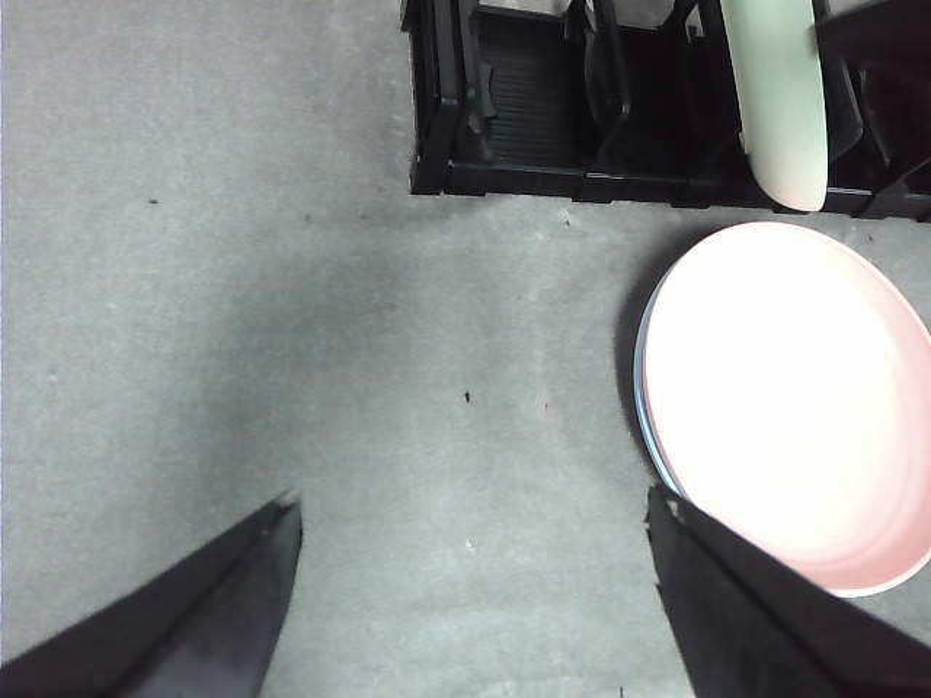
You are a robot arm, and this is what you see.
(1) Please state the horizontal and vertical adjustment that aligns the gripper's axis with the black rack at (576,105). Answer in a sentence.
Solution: In the end effector's frame, pointing the fingers straight at the black rack at (576,105) calls for a shift of 5.9 cm right and 6.9 cm up.
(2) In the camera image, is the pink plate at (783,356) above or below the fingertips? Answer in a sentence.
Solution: The pink plate at (783,356) appears above the fingertips in the camera image.
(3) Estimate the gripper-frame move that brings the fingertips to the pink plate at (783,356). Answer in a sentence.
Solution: Move 18.0 cm right, 7.1 cm down and 26.2 cm forward.
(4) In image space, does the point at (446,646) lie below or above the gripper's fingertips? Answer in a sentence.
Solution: The point at (446,646) appears below the gripper's fingertips in the image.
